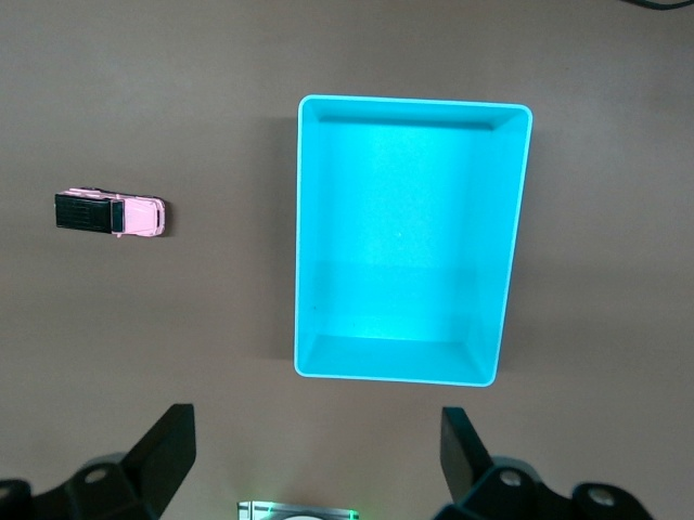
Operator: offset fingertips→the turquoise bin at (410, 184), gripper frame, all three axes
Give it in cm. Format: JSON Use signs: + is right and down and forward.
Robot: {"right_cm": 9.1, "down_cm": -11.4, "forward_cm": 38.3}
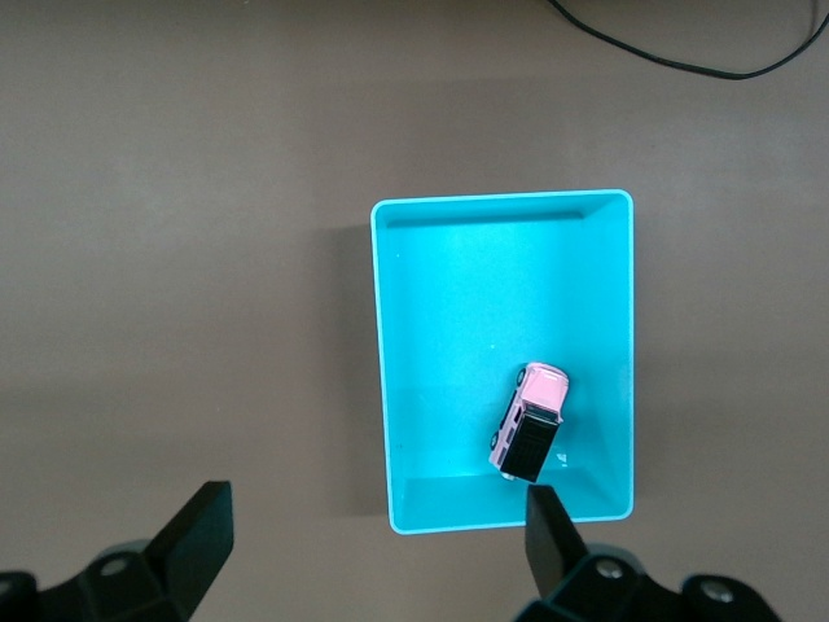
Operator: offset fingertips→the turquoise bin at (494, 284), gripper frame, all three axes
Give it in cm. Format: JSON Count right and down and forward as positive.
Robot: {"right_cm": 9.9, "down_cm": -4.6, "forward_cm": 39.6}
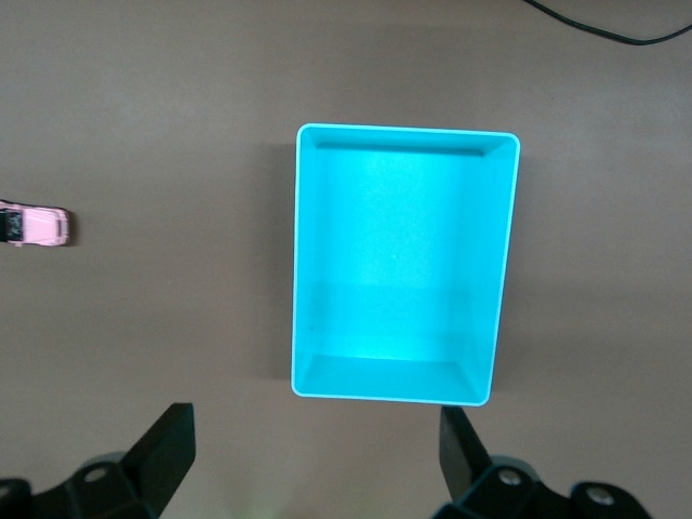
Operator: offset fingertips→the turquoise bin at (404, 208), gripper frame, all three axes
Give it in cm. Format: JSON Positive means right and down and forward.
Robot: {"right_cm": 8.8, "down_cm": -8.4, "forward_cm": 39.9}
